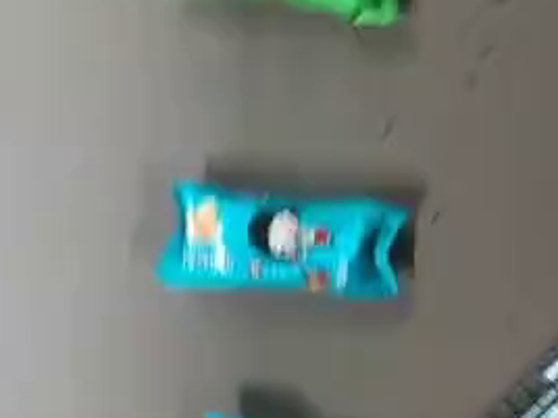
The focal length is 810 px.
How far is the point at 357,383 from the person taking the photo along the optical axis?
46.9 centimetres

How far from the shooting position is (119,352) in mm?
464

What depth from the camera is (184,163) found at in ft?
1.465

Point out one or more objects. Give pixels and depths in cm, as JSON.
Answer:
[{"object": "chips", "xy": [286, 248], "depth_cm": 41.6}]

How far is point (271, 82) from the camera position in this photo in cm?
44.0

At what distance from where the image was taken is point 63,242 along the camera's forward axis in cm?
45.2

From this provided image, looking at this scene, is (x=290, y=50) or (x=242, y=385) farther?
(x=242, y=385)

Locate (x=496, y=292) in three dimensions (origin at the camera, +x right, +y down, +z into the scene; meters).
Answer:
(0.124, 0.048, 0.461)

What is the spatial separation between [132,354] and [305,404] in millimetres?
106

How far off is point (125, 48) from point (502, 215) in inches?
8.79

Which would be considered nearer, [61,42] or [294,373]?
[61,42]

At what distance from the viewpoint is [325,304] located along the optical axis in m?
0.461

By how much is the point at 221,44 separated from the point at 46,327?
187 millimetres

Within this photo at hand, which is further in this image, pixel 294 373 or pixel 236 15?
pixel 294 373

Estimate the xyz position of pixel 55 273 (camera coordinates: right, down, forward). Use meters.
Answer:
(-0.127, 0.037, 0.455)

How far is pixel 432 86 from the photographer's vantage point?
17.40 inches

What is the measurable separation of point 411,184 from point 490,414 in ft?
0.487

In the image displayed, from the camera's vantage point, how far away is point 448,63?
0.440 meters
